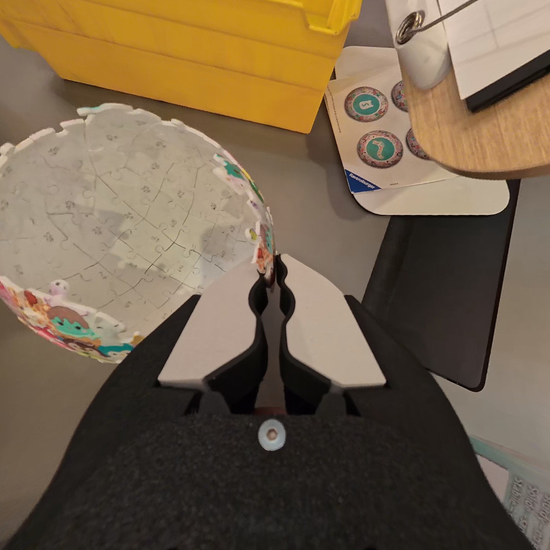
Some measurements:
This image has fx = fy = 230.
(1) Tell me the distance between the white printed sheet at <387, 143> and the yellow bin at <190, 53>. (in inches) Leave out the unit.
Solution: 7.7
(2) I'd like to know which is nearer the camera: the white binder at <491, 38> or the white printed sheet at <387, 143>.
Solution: white binder
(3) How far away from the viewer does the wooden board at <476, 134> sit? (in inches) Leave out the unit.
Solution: 3.7
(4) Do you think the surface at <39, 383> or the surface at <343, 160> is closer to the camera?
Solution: surface at <39, 383>
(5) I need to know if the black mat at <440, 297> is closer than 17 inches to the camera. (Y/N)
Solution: Y.
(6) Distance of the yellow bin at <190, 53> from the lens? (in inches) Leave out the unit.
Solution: 7.3
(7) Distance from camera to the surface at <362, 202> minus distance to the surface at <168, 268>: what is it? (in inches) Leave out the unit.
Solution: 1.8
